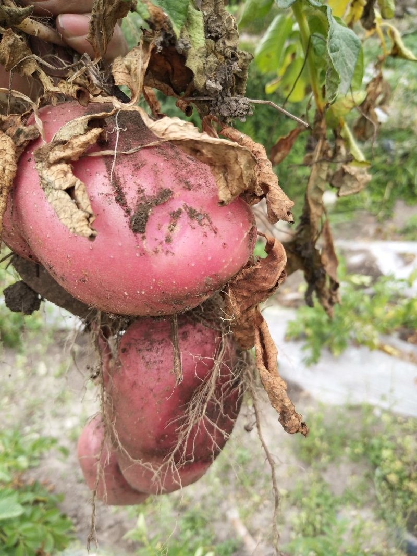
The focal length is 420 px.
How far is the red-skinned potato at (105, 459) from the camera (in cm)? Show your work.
Endpoints: (89, 420), (139, 504)
Real span ≈ 7.1 cm
Apparent span = sqrt((139 - 89)^2 + (504 - 420)^2) = 98 px
Depth = focal length * real span / apparent span = 420 * 7.1 / 98 = 30.4 cm
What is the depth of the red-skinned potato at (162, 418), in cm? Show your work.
Endpoints: (167, 317), (167, 493)
Real span ≈ 10.0 cm
Apparent span = 493 - 317 = 176 px
Depth = focal length * real span / apparent span = 420 * 10.0 / 176 = 23.9 cm
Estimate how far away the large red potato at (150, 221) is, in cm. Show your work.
Endpoints: (21, 156), (229, 280)
Real span ≈ 9.8 cm
Apparent span = sqrt((229 - 21)^2 + (280 - 156)^2) = 242 px
Depth = focal length * real span / apparent span = 420 * 9.8 / 242 = 17.0 cm
